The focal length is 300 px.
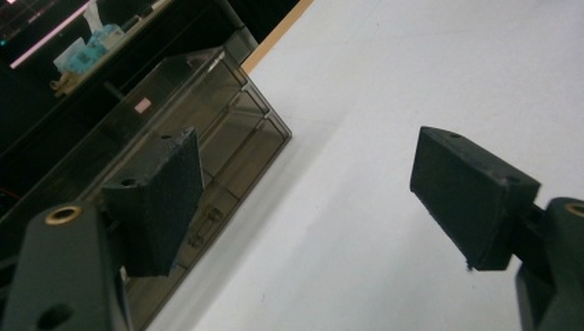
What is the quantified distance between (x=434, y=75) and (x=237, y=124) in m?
0.167

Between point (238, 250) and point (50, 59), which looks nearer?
point (238, 250)

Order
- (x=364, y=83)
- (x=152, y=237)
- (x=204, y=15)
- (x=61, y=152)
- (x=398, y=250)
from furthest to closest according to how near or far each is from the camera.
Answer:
1. (x=204, y=15)
2. (x=61, y=152)
3. (x=364, y=83)
4. (x=398, y=250)
5. (x=152, y=237)

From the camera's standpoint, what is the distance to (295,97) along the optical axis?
0.335 meters

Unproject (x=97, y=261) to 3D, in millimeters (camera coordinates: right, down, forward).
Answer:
(-37, 18, 56)

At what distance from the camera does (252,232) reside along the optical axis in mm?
241

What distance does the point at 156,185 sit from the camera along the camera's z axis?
0.076 meters

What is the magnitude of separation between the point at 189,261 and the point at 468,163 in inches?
8.95

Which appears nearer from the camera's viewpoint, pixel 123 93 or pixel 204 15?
pixel 123 93

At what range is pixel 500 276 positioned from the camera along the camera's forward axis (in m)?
0.140

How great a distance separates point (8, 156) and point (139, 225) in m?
1.095

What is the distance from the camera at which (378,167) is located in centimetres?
21.6

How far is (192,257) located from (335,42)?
291 millimetres

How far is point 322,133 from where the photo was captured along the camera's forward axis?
0.271 metres

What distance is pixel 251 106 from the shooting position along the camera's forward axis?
25.6 cm

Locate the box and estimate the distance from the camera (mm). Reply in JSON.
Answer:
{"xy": [207, 124], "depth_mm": 233}

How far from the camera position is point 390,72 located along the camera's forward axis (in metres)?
0.275

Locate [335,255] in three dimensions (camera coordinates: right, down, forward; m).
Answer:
(0.027, 0.057, 0.190)
